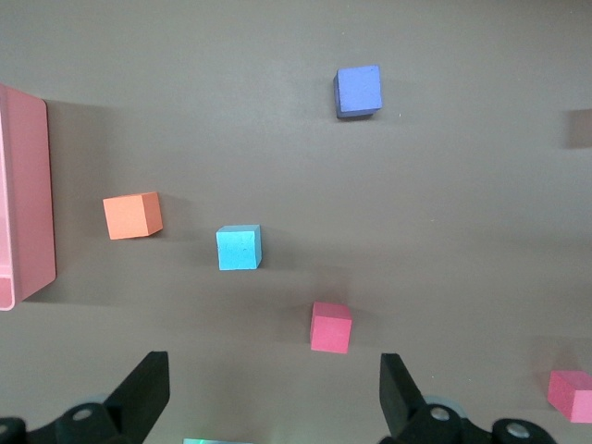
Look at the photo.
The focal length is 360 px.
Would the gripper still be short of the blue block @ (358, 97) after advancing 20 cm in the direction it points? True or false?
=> true
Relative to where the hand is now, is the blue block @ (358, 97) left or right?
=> right
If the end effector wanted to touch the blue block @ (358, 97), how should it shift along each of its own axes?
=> right by 9.4 cm, then up by 21.3 cm, then forward by 36.1 cm
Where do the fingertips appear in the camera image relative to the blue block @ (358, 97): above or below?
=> below
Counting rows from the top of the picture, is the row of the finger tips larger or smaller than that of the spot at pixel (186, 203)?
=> larger
